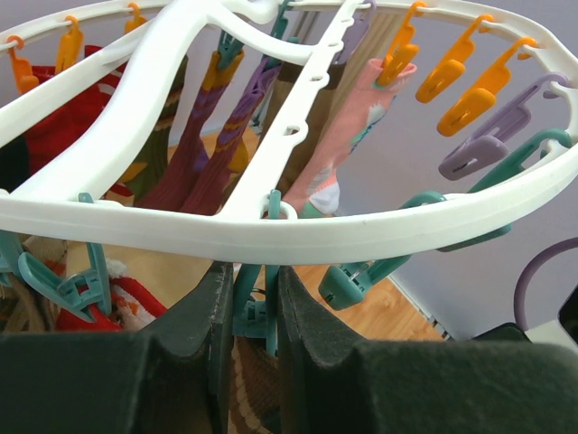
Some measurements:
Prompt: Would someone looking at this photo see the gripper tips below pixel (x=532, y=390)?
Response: No.

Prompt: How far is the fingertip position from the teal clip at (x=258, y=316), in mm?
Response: Something like 18 mm.

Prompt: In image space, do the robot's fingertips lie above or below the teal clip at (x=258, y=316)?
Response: In the camera image, the robot's fingertips are above the teal clip at (x=258, y=316).

